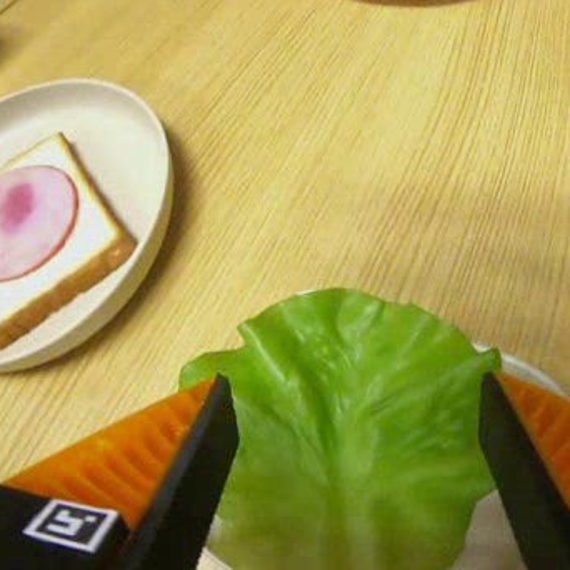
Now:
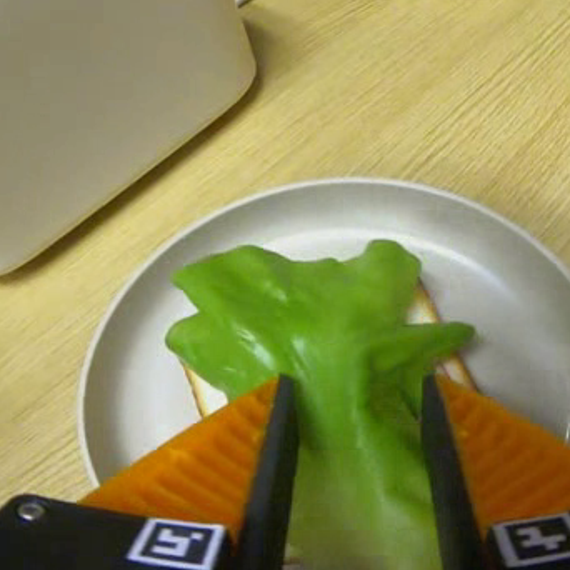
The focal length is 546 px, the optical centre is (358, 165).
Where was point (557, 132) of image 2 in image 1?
[176, 39]
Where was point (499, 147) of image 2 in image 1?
[135, 60]
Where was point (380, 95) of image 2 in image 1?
[64, 53]
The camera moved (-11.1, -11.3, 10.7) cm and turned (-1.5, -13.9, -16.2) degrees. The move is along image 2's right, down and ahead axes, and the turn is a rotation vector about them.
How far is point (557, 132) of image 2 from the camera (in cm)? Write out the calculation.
In image 1: (176, 39)
Lens distortion: too large to triangulate
Depth by eye ~ 27.7 cm
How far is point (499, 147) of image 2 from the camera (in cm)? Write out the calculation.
In image 1: (135, 60)
Lens distortion: too large to triangulate
Depth by eye ~ 27.6 cm
